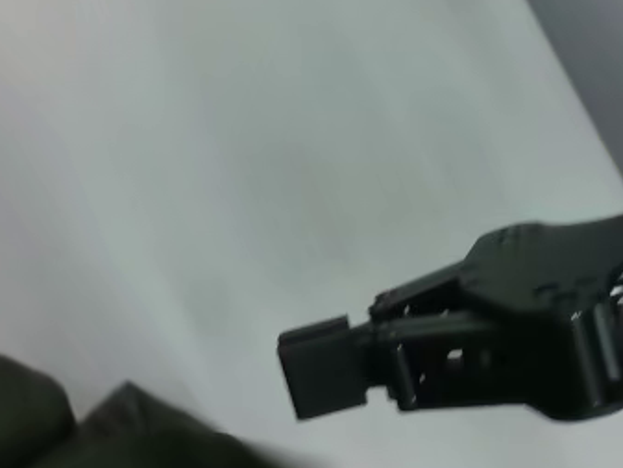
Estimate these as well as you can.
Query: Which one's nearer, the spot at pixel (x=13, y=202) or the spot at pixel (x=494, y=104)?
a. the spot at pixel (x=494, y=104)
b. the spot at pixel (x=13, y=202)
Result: b
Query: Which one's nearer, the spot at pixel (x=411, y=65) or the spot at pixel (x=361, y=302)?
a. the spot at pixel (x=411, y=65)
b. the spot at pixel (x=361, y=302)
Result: b
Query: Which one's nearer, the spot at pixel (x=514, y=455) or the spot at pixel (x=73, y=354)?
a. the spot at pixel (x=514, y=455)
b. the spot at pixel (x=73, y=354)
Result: b
